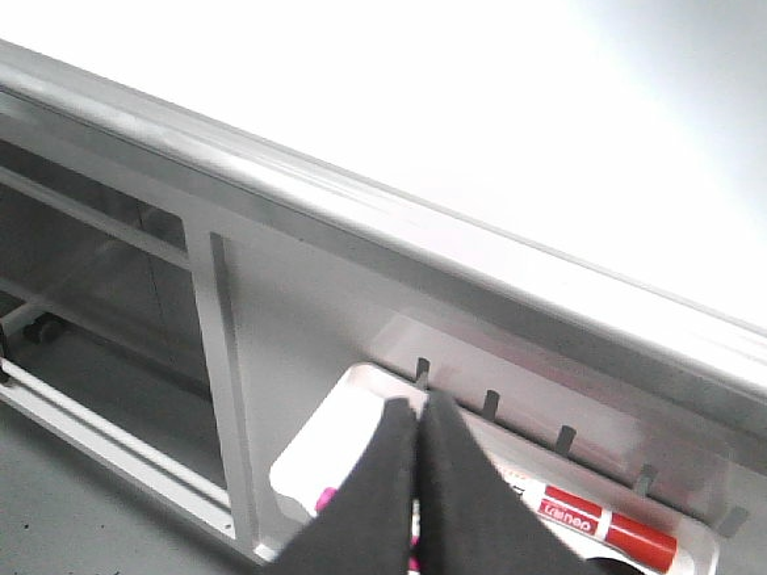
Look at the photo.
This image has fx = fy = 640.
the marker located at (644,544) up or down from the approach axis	down
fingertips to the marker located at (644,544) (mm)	225
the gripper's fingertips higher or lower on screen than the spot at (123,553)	higher
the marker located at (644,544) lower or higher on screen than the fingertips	lower
